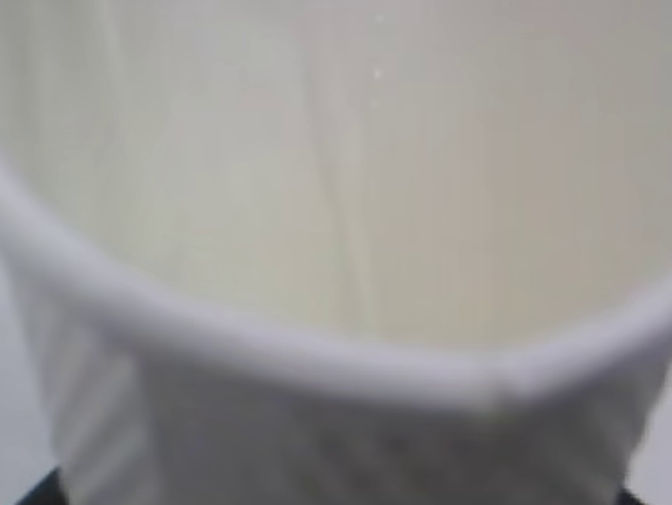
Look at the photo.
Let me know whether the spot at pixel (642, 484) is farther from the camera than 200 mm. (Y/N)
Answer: Y
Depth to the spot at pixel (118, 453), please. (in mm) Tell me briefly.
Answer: Maybe 71 mm.
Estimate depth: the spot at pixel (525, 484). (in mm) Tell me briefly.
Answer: Roughly 68 mm from the viewpoint.
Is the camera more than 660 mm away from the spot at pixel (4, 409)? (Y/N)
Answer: N
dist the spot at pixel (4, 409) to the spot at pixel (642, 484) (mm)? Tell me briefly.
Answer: Looks like 228 mm.
